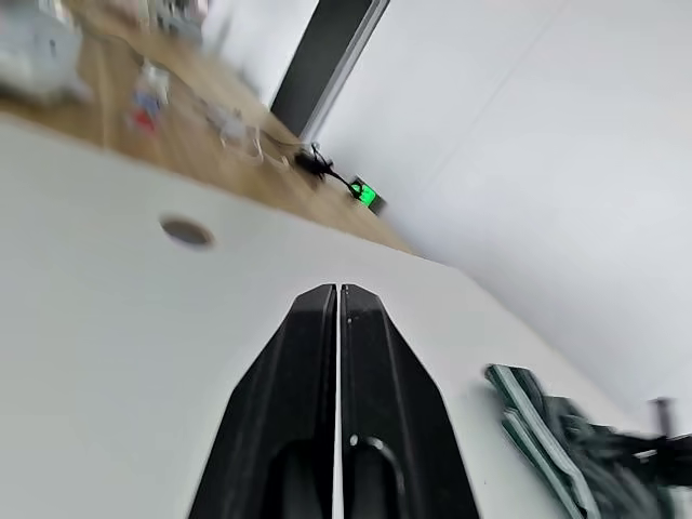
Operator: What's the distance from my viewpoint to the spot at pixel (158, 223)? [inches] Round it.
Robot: 12 in
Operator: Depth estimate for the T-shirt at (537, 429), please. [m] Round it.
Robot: 0.32 m
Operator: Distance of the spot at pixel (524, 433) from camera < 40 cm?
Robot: Yes
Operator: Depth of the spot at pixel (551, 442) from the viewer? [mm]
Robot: 306 mm
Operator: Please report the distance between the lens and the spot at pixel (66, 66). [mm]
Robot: 354 mm
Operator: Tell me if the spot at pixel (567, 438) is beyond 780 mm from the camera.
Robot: No
